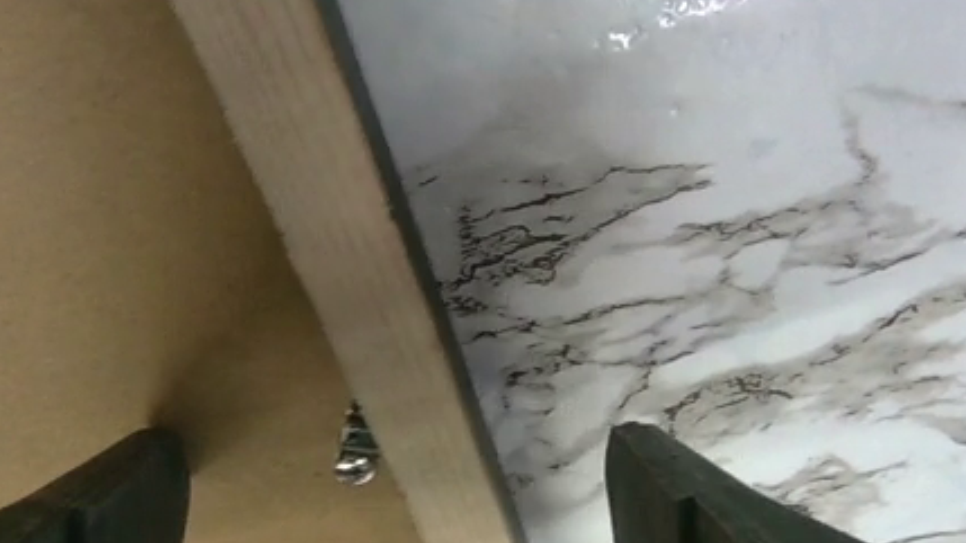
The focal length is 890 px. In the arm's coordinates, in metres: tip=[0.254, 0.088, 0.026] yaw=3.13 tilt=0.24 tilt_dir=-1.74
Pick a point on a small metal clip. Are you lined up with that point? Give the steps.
Small metal clip: at (359, 460)
Going straight down, the gripper lands at: (395, 448)
Offset right in the picture ≈ -0.007 m
Offset up in the picture ≈ -0.007 m
Picture right, in the arm's axes = (cos(yaw), sin(yaw)) = (cos(3.13), sin(3.13)) = (-1.000, 0.012)
Picture up, in the arm's axes = (-sin(yaw), cos(yaw)) = (-0.012, -1.000)
Move = offset right × picture right + offset up × picture up = -0.007 × (-1.000, 0.012) + (-0.007) × (-0.012, -1.000) = (0.007, 0.007) m
Target = tip + move = (0.254, 0.088) + (0.007, 0.007) = (0.261, 0.095) m
Distance to move = √(0.007² + 0.007²) = 0.010 m
Lined up (within 0.02 m)? 0.010 < 0.02, so yes
